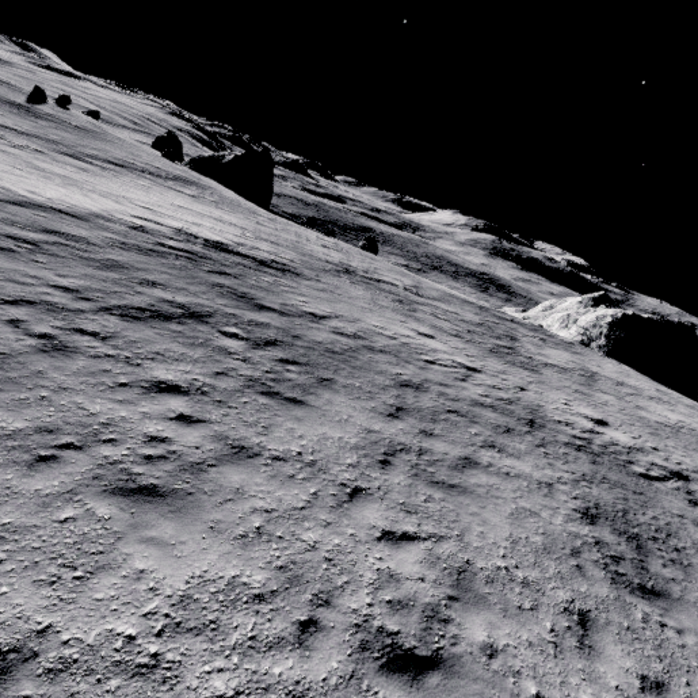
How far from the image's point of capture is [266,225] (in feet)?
102

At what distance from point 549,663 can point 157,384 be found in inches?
308

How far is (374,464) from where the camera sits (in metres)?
8.99

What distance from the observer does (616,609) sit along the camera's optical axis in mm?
7749

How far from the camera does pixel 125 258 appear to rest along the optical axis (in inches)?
564

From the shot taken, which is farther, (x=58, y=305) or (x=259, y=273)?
(x=259, y=273)

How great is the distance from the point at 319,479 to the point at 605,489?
8758mm

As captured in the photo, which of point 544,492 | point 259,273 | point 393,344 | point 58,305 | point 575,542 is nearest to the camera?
point 575,542

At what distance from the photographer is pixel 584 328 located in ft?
130

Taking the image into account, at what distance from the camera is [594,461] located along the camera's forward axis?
13669 mm

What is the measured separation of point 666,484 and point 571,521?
6.81 m

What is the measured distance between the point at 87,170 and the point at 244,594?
28.0 metres

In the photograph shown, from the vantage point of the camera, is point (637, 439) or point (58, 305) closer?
point (58, 305)

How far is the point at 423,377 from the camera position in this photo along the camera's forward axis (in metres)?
14.8

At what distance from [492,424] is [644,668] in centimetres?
697

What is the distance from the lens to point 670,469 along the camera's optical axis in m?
15.6

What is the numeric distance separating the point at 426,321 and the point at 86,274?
15389mm

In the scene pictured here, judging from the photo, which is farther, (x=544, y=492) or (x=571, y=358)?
(x=571, y=358)

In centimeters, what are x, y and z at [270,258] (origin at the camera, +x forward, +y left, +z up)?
(2242, 407, 479)

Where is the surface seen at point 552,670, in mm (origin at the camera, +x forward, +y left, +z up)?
(6115, -2755, -4312)

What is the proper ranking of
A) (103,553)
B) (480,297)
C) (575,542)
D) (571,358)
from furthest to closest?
(480,297)
(571,358)
(575,542)
(103,553)

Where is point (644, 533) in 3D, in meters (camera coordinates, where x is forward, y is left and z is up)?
(10.65, -7.13, -4.40)

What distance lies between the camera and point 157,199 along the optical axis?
990 inches
